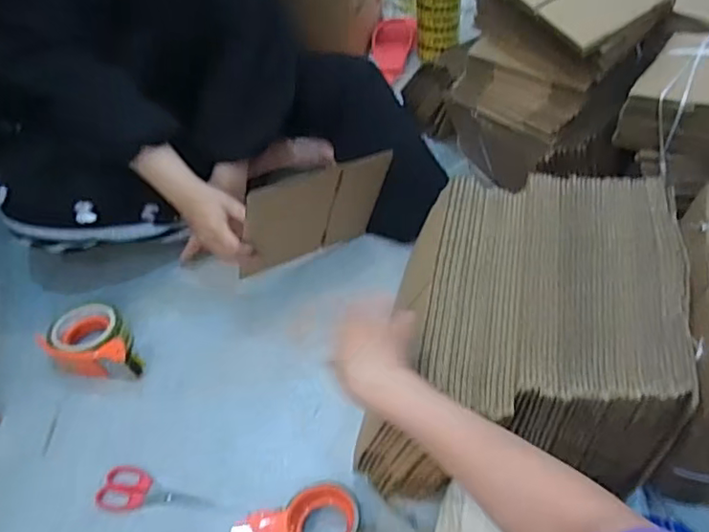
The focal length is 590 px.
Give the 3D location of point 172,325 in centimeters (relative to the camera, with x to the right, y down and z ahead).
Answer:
(-28.5, 10.0, 99.3)

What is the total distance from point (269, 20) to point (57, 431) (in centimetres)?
72.5

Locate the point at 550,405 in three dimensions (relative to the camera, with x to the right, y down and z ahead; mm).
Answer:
(194, 138, 550)

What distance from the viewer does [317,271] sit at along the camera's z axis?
102.7 cm

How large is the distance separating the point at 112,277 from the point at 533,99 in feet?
2.53

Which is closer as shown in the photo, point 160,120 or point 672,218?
point 672,218

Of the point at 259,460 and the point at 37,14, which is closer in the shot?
the point at 259,460

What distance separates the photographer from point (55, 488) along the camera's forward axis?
2.659 feet

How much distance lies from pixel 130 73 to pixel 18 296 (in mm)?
416

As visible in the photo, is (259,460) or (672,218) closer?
(672,218)

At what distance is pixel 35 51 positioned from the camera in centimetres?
94.3

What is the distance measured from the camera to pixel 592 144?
986mm

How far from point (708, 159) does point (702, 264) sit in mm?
228

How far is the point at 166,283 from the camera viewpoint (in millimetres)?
1068

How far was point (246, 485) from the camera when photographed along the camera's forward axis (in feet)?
2.58

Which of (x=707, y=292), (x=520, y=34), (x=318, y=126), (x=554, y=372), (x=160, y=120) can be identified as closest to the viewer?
(x=554, y=372)

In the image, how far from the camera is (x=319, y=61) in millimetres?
1149

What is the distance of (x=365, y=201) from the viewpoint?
1.01 m

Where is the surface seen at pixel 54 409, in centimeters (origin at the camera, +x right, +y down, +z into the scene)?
(-41.8, 20.6, 89.1)

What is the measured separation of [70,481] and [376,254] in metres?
0.56

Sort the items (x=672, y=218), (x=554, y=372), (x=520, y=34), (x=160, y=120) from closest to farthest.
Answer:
(x=554, y=372) → (x=672, y=218) → (x=520, y=34) → (x=160, y=120)

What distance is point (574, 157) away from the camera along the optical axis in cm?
95.3

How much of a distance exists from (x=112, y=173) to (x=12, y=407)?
36.7cm
